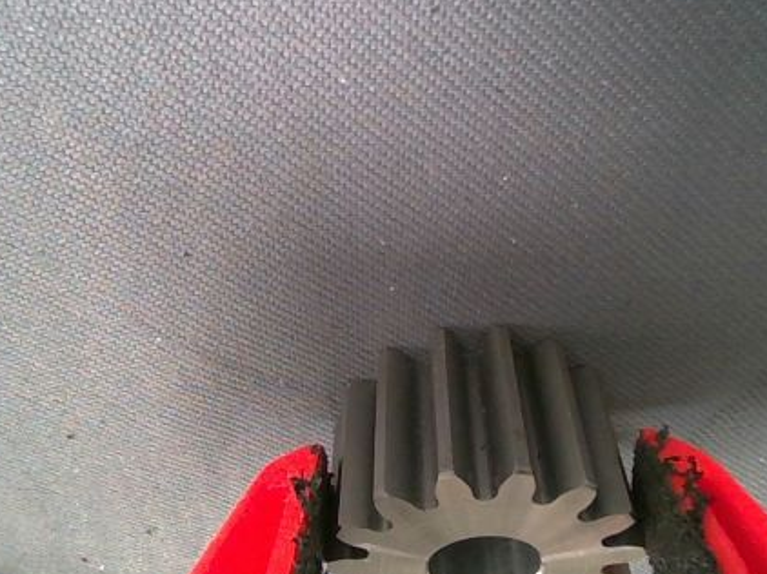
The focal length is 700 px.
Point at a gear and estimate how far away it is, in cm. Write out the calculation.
Location: (486, 513)
Opposite edges: (335, 483), (626, 483)
Size in the image = 626 - 335 = 291 px
Physical size ≈ 3.6 cm
Depth = focal length · physical size / size in the image = 700 · 3.6 / 291 = 8.7 cm
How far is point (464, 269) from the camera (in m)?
0.091
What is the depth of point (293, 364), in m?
0.101
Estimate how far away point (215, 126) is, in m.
0.077
